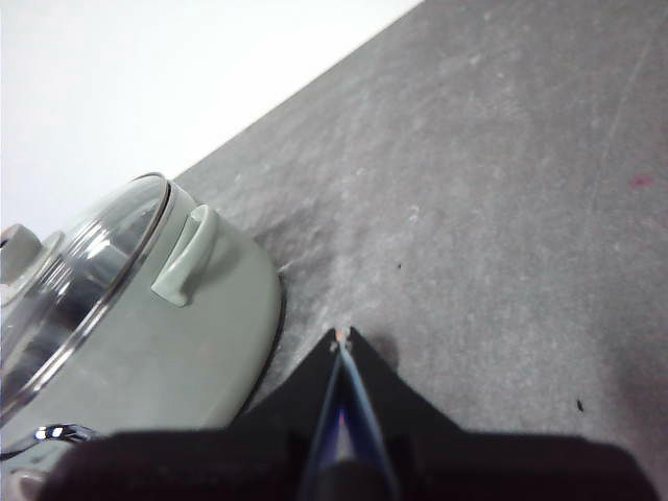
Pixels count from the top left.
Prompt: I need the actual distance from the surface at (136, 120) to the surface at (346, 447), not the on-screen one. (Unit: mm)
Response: Looks like 868 mm.

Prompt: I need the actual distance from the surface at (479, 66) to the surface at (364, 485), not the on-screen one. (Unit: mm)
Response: Looks like 448 mm.

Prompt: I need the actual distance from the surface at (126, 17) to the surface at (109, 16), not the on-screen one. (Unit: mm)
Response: Looks like 31 mm.

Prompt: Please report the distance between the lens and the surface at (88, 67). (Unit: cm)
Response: Close to 85.5 cm.

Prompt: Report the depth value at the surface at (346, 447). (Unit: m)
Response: The surface at (346, 447) sits about 0.256 m away.

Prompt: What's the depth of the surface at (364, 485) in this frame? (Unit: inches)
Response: 3.5 in, roughly.

